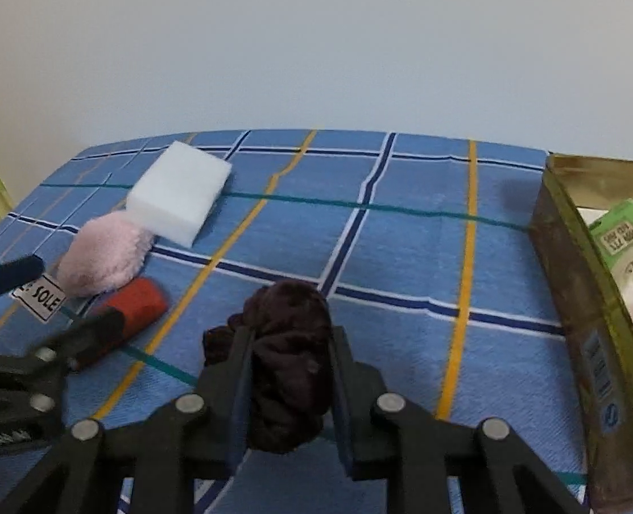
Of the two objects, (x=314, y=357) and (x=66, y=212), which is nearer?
(x=314, y=357)

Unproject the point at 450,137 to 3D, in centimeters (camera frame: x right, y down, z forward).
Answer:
(13.2, -11.4, 30.9)

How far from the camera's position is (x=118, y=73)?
362 millimetres

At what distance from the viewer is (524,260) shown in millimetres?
195

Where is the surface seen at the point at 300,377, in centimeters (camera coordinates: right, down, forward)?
(-0.4, 3.6, 10.1)

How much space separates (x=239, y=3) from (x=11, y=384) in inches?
13.85

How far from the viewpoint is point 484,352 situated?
0.157 metres

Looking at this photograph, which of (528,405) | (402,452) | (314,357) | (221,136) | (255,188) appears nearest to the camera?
(402,452)

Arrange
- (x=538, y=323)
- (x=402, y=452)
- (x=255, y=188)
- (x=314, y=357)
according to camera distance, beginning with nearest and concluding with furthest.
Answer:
(x=402, y=452)
(x=314, y=357)
(x=538, y=323)
(x=255, y=188)

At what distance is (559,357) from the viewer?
0.147 meters

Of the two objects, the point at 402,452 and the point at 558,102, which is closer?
the point at 402,452

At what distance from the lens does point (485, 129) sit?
0.290 meters

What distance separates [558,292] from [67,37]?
62.7cm

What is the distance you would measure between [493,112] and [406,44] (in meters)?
0.101

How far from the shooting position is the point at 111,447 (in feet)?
0.202

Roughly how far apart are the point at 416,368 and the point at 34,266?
218mm

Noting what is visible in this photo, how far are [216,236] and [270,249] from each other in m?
0.045

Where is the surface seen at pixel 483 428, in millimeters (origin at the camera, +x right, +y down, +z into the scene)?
(40, 40, 69)

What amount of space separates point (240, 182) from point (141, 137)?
0.257 m

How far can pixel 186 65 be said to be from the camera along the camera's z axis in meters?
0.336

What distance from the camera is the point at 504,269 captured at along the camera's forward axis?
7.58 inches

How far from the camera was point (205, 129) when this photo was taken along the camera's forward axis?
1.302 ft

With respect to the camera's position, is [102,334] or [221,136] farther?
[221,136]
